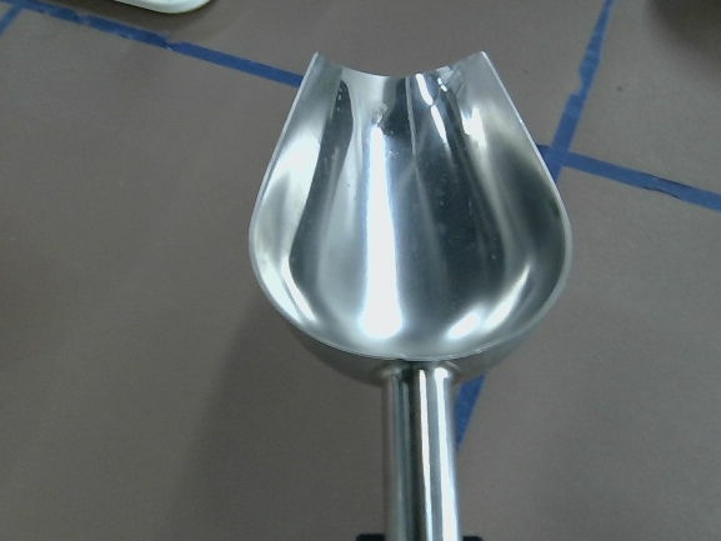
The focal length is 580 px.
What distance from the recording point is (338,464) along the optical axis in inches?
10.58

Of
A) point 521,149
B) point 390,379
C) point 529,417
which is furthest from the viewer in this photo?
point 529,417

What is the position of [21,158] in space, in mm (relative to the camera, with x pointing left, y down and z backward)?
(212, -71, -364)

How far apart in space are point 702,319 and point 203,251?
0.259m

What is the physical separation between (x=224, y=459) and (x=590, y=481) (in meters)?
0.167

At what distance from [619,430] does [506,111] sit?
0.511ft

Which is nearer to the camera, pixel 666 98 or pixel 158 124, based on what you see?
pixel 666 98

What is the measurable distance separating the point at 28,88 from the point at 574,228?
0.361m

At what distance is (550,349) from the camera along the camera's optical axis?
0.916 ft

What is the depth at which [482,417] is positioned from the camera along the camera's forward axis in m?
0.270

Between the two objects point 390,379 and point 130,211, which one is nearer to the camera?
point 390,379

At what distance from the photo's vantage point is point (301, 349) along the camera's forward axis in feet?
0.963

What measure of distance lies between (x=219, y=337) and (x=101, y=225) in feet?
0.343

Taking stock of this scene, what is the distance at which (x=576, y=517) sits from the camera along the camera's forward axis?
249 mm

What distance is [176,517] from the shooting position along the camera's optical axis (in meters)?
0.267

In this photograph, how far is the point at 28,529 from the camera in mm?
273

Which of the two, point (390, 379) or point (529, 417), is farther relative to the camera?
point (529, 417)

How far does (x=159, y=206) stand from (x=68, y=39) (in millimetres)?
165

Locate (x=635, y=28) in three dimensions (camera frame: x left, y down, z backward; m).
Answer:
(-0.171, -0.151, -0.353)

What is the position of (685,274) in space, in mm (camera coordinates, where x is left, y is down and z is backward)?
(-163, 2, -286)

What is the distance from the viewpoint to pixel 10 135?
0.373m

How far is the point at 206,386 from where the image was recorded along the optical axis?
0.291m

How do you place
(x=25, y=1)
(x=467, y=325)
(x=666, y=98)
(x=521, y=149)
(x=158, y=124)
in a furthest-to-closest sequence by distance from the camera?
(x=25, y=1)
(x=158, y=124)
(x=666, y=98)
(x=521, y=149)
(x=467, y=325)
